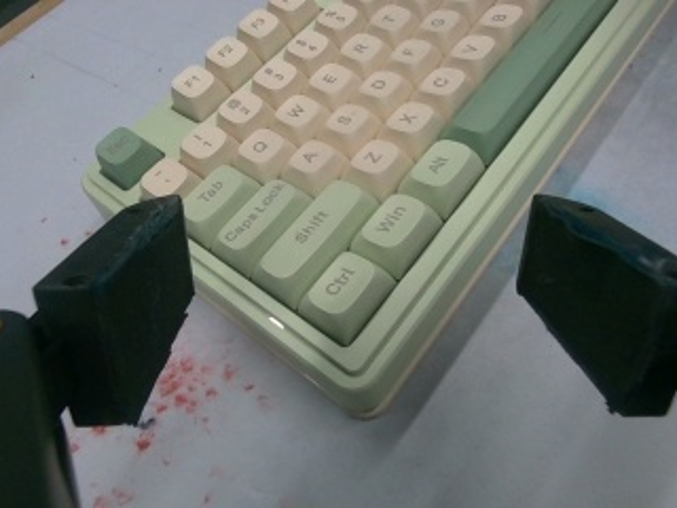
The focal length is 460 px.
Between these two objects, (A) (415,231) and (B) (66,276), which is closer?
(B) (66,276)

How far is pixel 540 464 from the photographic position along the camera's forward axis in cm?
11.4

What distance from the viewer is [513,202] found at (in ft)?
0.458

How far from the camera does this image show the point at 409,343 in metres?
0.122

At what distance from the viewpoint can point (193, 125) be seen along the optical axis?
0.177m

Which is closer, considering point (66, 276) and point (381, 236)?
point (66, 276)

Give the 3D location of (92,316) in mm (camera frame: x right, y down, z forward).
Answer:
(-38, 10, 70)

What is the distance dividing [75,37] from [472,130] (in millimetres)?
307

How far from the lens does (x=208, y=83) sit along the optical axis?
0.174m

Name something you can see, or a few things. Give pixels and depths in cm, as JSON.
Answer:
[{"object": "Ctrl key", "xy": [343, 288], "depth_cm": 12.1}, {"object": "bench", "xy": [185, 382], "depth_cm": 14.9}]

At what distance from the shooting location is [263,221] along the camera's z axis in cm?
13.9

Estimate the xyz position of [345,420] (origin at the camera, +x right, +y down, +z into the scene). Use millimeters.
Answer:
(2, 47, 131)

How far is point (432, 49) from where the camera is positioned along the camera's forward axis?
0.538 feet

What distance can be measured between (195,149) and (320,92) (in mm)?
48

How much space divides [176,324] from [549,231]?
79mm

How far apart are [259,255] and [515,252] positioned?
0.263ft

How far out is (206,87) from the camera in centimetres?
17.4

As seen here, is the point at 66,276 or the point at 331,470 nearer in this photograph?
the point at 66,276
